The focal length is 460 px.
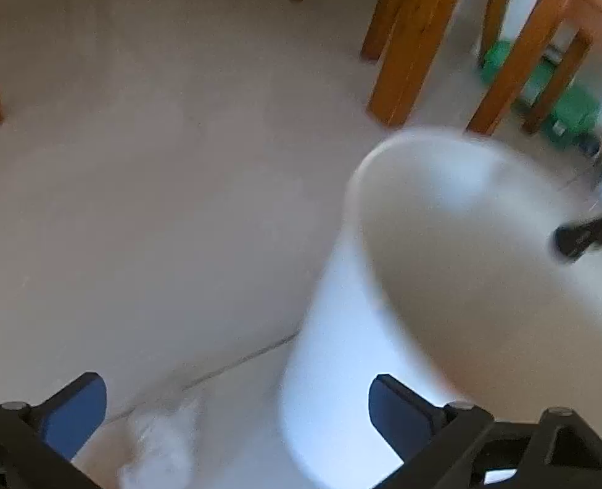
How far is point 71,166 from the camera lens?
0.616 m

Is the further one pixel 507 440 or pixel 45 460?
pixel 507 440

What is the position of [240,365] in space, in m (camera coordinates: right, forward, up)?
(-0.063, 0.476, -0.129)

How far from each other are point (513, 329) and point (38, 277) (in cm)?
52.3

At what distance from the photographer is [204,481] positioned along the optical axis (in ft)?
1.300

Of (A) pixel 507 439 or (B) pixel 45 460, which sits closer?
(B) pixel 45 460

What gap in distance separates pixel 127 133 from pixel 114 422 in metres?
0.465

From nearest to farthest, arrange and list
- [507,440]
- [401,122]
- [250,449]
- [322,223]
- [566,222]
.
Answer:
[507,440], [566,222], [250,449], [322,223], [401,122]

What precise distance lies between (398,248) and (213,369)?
234 millimetres

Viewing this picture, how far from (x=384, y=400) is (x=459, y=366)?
363mm

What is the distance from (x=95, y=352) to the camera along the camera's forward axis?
45.0cm

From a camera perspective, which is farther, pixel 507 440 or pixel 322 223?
pixel 322 223

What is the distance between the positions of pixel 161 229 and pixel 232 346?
19.0 cm

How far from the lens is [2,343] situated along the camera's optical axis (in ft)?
1.384

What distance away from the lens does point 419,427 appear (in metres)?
0.102

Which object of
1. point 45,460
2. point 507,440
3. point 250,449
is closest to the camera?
point 45,460

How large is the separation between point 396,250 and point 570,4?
502 mm

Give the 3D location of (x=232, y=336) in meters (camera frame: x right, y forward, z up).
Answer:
(-0.076, 0.505, -0.103)

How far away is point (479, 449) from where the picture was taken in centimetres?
8.3

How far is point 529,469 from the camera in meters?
0.069

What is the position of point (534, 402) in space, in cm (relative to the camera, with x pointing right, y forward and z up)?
(21.1, 35.4, -13.4)

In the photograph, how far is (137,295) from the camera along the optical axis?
1.676 ft

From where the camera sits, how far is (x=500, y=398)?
1.296 ft
